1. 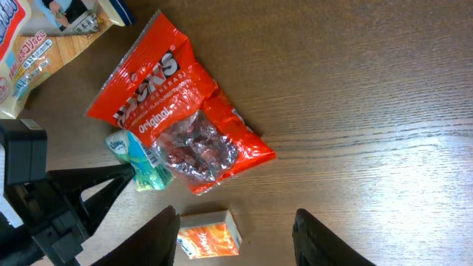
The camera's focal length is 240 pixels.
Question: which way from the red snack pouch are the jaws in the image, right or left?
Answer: right

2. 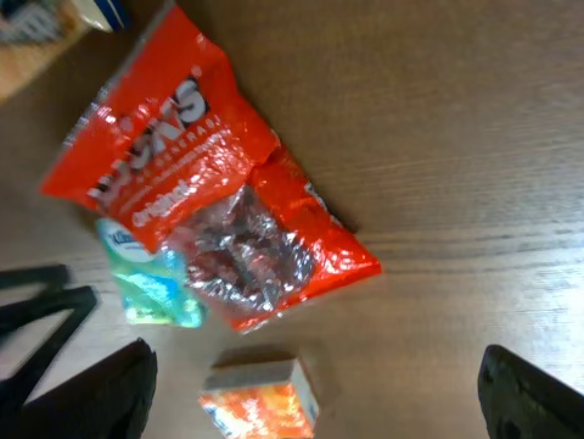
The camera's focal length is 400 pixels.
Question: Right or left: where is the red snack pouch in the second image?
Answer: left

